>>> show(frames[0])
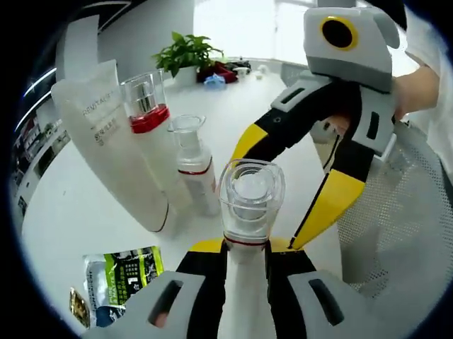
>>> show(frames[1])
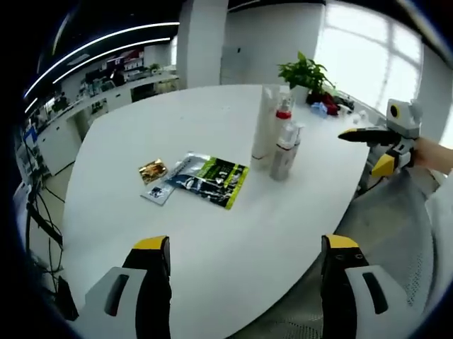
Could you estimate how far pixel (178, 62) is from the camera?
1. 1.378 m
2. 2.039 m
2
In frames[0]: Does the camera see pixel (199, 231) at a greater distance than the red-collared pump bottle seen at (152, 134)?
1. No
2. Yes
2
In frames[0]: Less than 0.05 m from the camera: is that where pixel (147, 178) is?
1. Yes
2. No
2
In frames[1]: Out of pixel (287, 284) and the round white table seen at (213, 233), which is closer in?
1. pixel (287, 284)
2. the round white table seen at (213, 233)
1
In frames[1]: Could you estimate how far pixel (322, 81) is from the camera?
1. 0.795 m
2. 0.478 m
1
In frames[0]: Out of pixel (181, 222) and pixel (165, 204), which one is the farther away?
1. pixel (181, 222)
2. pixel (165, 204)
1
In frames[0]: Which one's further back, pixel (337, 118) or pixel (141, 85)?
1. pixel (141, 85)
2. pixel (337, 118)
2
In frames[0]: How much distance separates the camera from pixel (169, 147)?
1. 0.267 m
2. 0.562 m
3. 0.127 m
3
